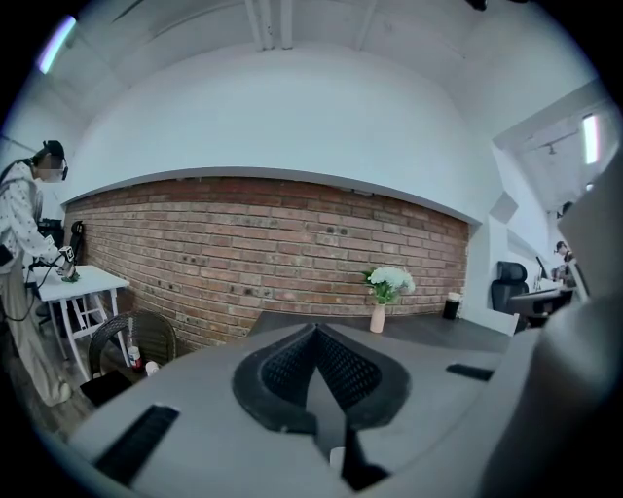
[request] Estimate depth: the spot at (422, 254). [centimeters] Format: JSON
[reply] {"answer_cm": 78.6}
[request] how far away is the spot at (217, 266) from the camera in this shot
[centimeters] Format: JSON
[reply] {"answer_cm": 67.6}
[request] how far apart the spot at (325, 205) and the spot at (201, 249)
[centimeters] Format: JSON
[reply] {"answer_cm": 69.4}
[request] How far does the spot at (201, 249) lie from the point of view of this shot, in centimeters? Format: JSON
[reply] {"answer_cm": 67.0}
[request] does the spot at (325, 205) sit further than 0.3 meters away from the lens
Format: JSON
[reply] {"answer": true}
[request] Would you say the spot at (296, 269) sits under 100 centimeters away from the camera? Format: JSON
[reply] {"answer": true}
